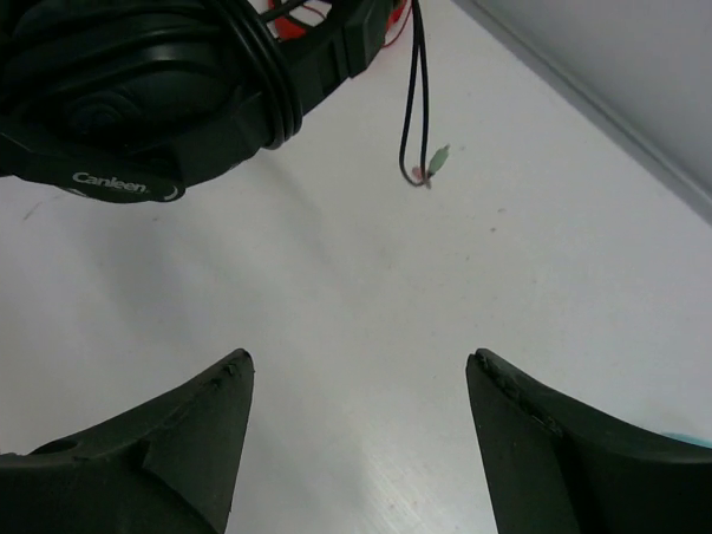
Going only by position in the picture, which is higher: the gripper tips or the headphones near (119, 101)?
the headphones near (119, 101)
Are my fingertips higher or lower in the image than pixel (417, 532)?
higher
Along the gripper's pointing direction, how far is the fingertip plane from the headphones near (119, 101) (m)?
approx. 0.053 m
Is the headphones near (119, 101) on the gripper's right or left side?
left
